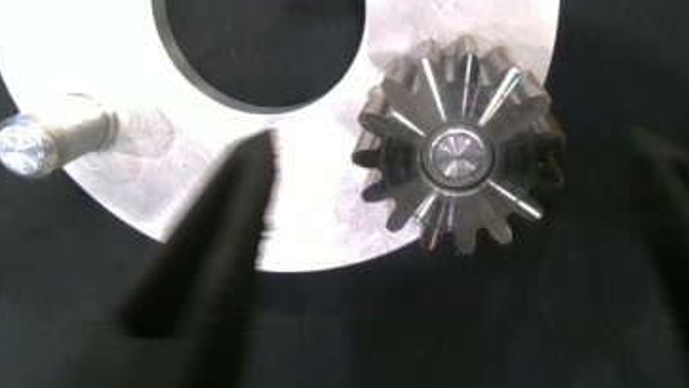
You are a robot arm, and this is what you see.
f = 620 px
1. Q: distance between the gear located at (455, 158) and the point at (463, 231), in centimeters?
1.4 centimeters.
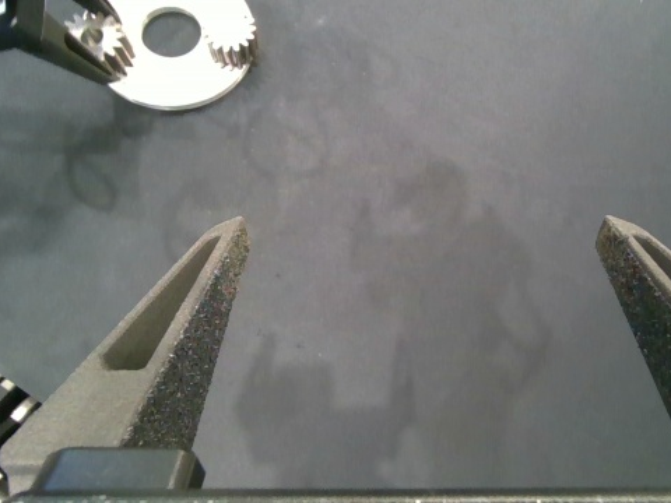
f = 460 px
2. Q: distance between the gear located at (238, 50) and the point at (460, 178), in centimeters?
21.5 centimeters.
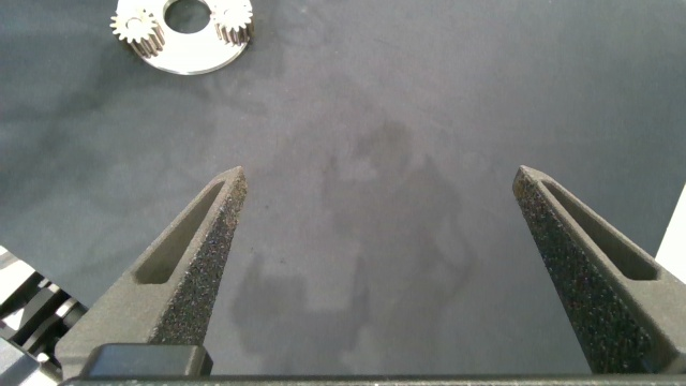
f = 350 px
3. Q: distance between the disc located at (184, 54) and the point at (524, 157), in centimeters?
40.4 centimeters.
